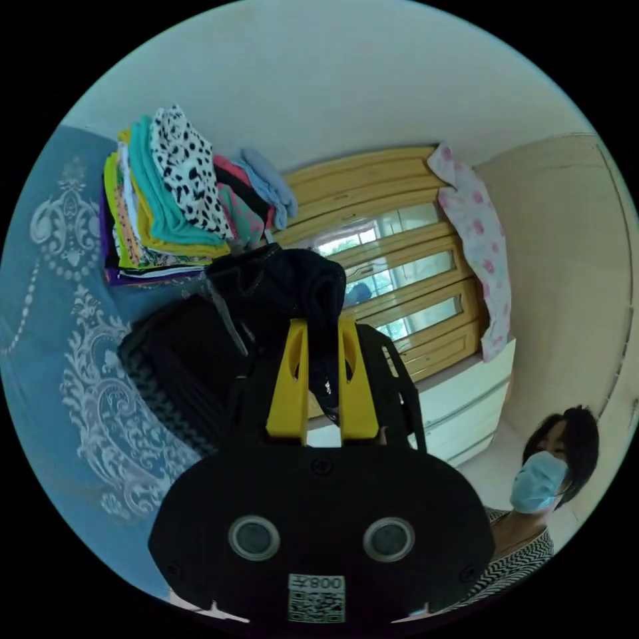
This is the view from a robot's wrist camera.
<question>From the spot at pixel (223, 468), how far is the spot at pixel (303, 453), in inches? A rough figure will do.</question>
<answer>1</answer>
<question>Compare the depth of the spot at pixel (361, 432) and the spot at pixel (284, 489). Which is farther?</question>
<answer>spot at pixel (361, 432)</answer>
<question>Range to the spot at pixel (303, 453), in inches? A rough figure will do.</question>
<answer>2</answer>
<question>In this image, is the spot at pixel (247, 474) over 2.8 in away from the camera? Write 1 for yes and 0 for no.</question>
<answer>0</answer>
